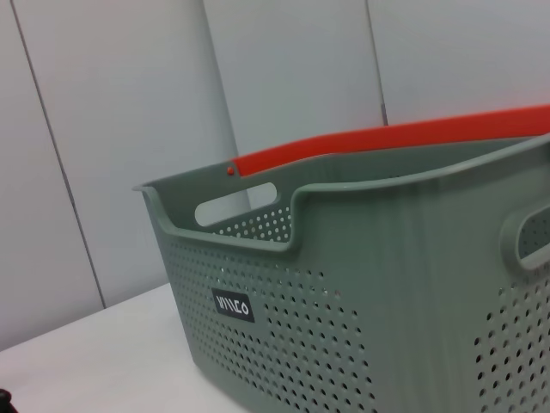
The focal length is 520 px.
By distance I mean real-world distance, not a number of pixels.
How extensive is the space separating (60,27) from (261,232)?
446mm

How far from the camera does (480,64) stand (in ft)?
1.454

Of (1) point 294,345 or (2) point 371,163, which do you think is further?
(2) point 371,163

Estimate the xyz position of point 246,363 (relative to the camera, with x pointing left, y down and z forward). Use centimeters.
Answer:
(2.6, 11.8, 39.9)

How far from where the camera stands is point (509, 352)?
0.288m

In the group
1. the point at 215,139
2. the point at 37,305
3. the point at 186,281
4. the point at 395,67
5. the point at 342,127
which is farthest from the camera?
the point at 215,139

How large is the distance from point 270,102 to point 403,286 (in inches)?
20.71

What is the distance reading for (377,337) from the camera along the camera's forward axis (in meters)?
0.276

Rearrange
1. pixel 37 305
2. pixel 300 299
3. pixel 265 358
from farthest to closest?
pixel 37 305 > pixel 265 358 > pixel 300 299

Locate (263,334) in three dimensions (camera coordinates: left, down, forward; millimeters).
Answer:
(12, 88, 365)

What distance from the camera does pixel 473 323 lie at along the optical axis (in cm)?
26.9

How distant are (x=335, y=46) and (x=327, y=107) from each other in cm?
7.4

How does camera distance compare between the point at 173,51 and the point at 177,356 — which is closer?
the point at 177,356

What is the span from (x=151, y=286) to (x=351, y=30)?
1.743 feet

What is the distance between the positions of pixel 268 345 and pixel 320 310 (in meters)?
0.076

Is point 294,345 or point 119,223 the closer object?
point 294,345

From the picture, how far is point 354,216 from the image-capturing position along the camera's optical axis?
0.845 ft

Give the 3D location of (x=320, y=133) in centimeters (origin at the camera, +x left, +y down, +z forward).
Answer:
(-5.1, -9.5, 66.1)

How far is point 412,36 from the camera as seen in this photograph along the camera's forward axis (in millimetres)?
493

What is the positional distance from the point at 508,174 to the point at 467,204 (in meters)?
0.030

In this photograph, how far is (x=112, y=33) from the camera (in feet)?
2.629

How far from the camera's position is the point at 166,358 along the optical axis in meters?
0.573

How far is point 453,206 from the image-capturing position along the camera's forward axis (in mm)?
247
